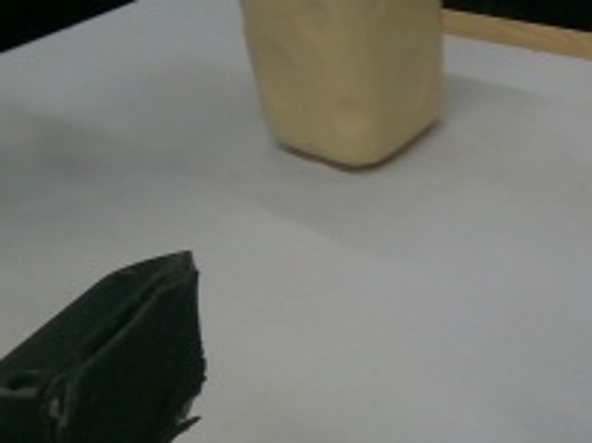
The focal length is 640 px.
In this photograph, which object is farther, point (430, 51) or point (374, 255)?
point (430, 51)

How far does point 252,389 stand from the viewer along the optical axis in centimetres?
23.2

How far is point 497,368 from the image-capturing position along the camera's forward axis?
0.707ft

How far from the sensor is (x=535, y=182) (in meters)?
0.302

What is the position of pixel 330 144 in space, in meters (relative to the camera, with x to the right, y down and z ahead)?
(0.019, -0.039, 0.329)

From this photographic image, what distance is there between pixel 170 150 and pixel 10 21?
0.956 meters

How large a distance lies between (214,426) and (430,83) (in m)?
0.210

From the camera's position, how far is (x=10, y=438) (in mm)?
65

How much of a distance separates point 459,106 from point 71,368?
34.4 centimetres

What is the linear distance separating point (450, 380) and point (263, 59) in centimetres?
19.0

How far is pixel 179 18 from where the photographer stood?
59.3 centimetres

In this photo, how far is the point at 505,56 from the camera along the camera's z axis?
0.427 metres

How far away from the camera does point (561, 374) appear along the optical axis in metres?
0.208

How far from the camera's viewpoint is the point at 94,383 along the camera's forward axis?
0.069 meters

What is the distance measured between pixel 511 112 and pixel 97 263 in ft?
0.784

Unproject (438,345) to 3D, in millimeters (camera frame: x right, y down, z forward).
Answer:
(53, 46, 230)

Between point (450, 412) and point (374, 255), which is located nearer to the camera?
point (450, 412)

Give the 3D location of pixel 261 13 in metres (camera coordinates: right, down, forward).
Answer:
(-0.015, -0.098, 0.312)

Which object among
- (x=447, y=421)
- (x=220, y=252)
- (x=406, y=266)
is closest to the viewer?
(x=447, y=421)

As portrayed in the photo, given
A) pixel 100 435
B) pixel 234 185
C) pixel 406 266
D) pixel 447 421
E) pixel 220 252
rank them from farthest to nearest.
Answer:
pixel 234 185 → pixel 220 252 → pixel 406 266 → pixel 447 421 → pixel 100 435

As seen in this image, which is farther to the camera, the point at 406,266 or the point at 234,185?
the point at 234,185

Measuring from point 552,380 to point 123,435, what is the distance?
0.173m

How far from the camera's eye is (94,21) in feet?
2.039
